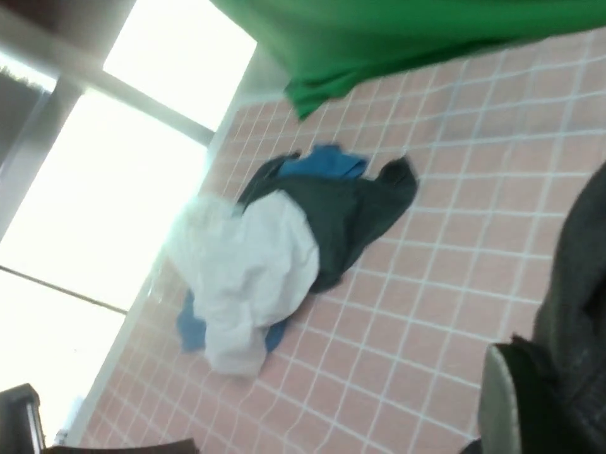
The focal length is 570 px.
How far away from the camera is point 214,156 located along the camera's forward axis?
3.489ft

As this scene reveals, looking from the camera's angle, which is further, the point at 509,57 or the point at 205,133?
the point at 205,133

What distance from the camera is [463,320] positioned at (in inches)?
19.38

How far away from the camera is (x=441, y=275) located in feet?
1.75

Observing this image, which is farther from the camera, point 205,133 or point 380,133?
point 205,133

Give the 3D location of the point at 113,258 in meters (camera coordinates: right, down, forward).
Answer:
(-0.369, 0.061, 1.137)

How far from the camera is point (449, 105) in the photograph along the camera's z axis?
0.62 m

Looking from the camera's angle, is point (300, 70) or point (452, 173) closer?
point (452, 173)

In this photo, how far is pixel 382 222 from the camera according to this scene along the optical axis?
0.63 metres

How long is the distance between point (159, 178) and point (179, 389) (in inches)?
19.71

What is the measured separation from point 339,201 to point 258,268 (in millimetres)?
128

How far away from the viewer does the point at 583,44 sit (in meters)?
0.52

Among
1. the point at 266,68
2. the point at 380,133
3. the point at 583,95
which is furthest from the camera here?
the point at 266,68

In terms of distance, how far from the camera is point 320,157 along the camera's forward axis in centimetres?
75.3

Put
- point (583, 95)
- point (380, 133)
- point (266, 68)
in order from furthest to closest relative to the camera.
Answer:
point (266, 68)
point (380, 133)
point (583, 95)

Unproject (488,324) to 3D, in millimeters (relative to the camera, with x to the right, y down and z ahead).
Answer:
(155, 82, 471)

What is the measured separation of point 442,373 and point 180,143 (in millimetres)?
849

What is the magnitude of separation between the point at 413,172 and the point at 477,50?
15.1cm

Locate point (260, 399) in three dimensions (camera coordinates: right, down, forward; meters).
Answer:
(-0.049, 0.200, 0.664)

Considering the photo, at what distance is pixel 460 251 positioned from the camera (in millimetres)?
527

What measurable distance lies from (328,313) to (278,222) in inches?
4.59

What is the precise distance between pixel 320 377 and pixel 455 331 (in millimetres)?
171

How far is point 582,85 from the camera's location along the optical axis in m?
0.50
